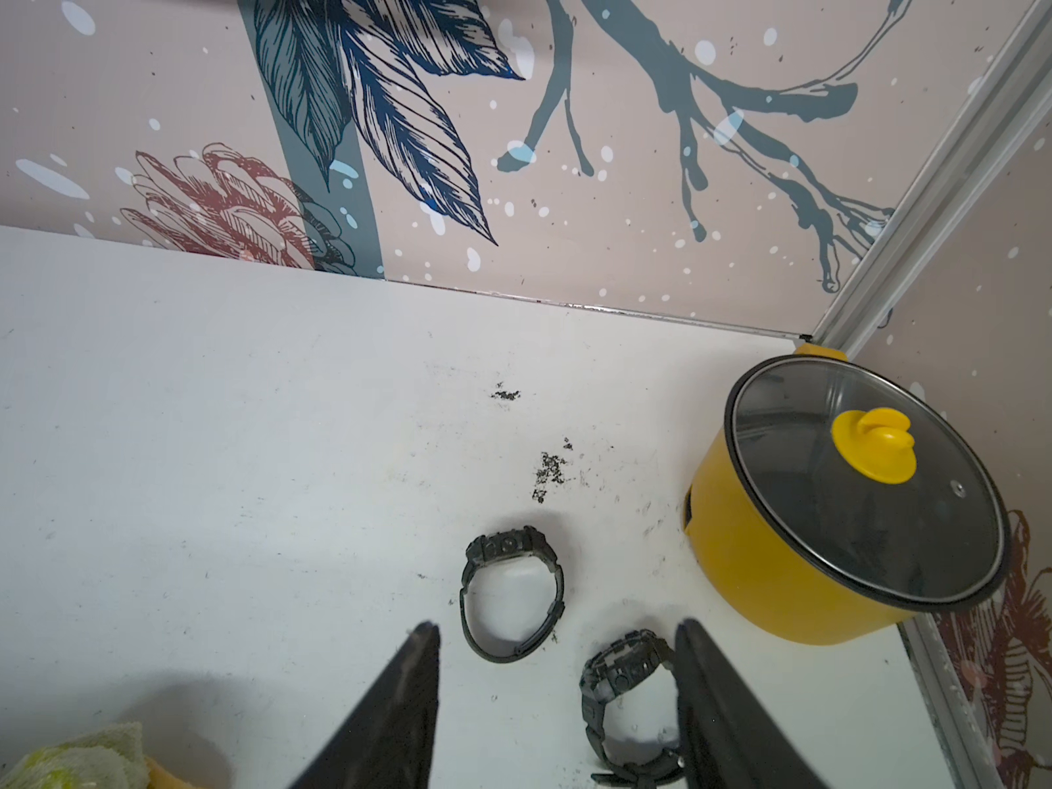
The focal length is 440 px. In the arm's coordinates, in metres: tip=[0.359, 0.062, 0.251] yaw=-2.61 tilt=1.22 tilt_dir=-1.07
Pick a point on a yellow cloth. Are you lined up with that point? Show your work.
Yellow cloth: at (80, 759)
Spot straight below the gripper: (522, 767)
Error right in the image: about -0.208 m
Error up in the image: about -0.006 m
Image right, in the arm's axes = (cos(yaw), sin(yaw)) = (cos(-2.61), sin(-2.61)) = (-0.862, -0.507)
Image up, in the arm's axes = (-sin(yaw), cos(yaw)) = (0.507, -0.862)
Move = error right * image right + error up * image up = -0.208 * (-0.862, -0.507) + (-0.006) * (0.507, -0.862) = (0.176, 0.111) m
New position = tip + move = (0.359, 0.062) + (0.176, 0.111) = (0.535, 0.173) m
Distance to move = sqrt(0.176^2 + 0.111^2) = 0.208 m
Lined up (within 0.02 m)? 0.208 >= 0.02, so no
